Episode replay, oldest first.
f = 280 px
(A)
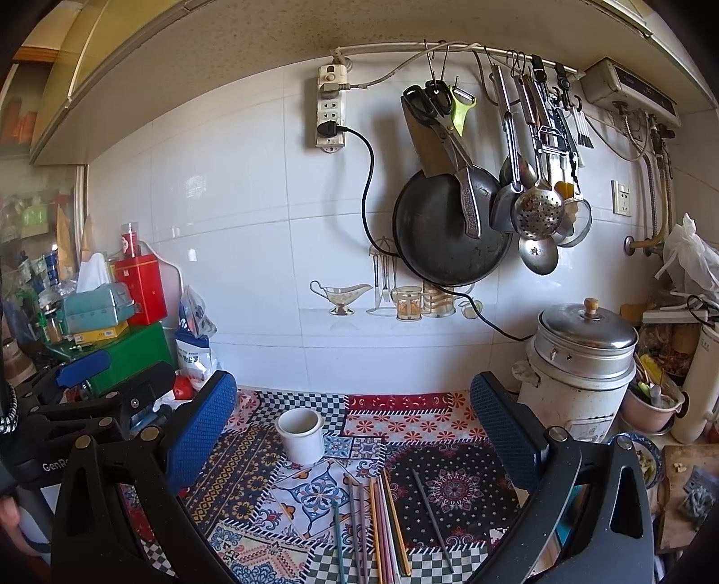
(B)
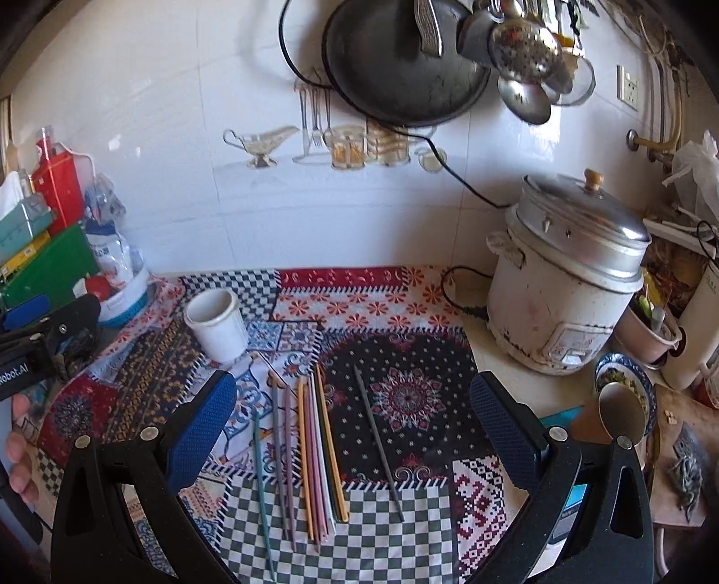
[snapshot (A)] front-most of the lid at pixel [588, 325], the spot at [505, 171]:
The lid at pixel [588, 325].
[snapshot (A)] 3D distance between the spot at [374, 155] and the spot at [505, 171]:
10.3 in.
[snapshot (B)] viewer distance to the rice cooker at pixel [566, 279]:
10.3 in.
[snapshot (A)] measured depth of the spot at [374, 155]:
20.0 in.
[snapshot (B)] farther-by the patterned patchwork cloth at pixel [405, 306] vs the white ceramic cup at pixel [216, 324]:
5.9 in.
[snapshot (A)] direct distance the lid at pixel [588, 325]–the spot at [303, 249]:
23.1 in.
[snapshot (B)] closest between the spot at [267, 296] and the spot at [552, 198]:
The spot at [552, 198].
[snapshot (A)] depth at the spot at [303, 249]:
22.9 in.
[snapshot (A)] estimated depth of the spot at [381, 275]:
22.5 in.
